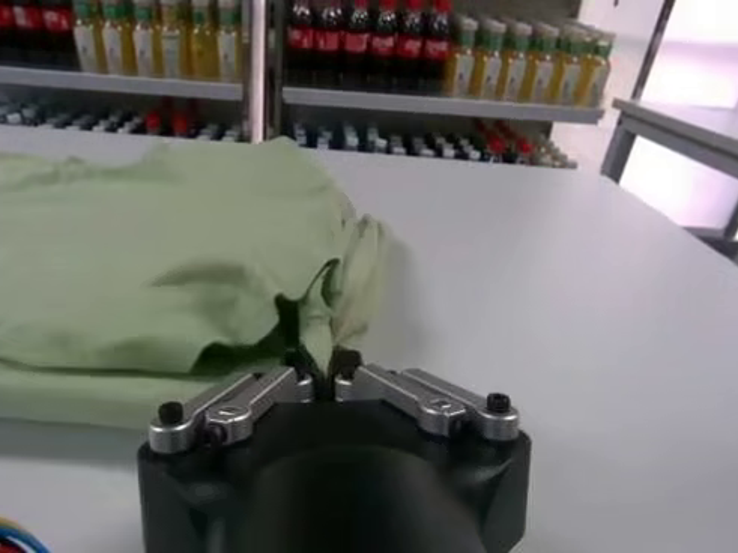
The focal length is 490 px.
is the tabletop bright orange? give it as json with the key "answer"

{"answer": "no"}

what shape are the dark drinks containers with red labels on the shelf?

they're tall and roughly cylindrical, narrowing toward the top.

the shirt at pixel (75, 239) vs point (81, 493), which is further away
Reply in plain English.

Ranking the shirt at pixel (75, 239) and point (81, 493) by depth, the farther comes out as the shirt at pixel (75, 239).

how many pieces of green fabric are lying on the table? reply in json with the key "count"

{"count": 1}

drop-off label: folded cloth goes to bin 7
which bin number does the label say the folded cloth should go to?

the folded cloth should go to bin 7.

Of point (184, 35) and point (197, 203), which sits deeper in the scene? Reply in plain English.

Of point (184, 35) and point (197, 203), the one with the larger depth is point (184, 35).

